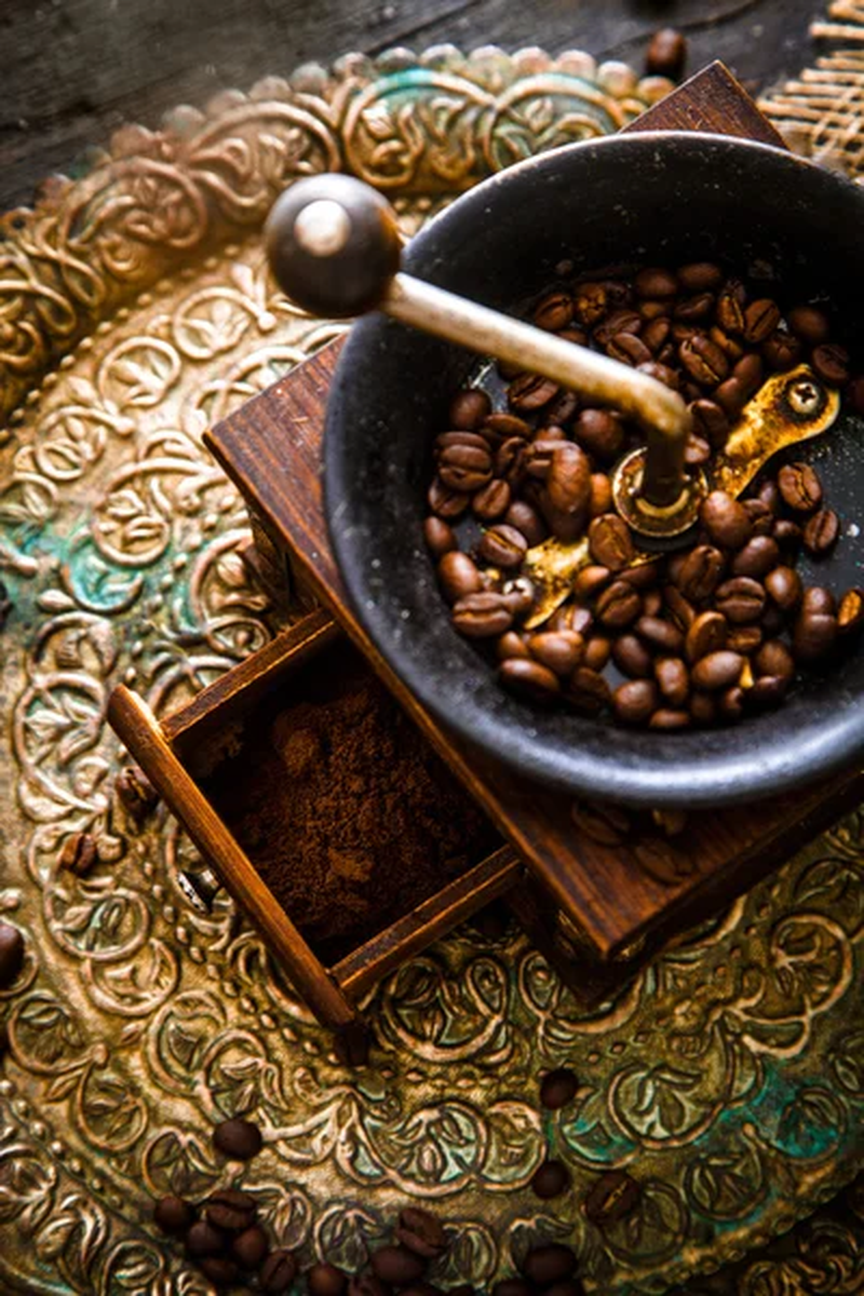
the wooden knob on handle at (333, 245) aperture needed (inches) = 0.7
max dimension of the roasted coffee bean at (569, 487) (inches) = 0.5
